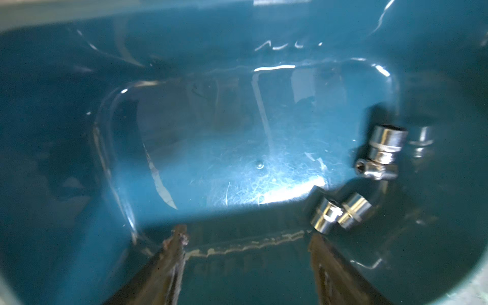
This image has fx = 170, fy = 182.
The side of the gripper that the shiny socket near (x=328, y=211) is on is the right.
